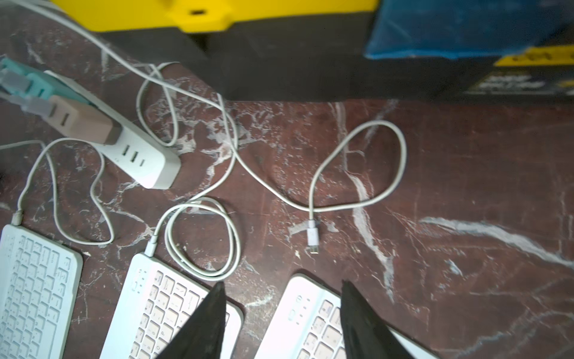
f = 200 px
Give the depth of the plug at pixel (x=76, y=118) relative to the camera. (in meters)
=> 0.187 m
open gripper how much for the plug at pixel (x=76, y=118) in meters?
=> 0.033 m
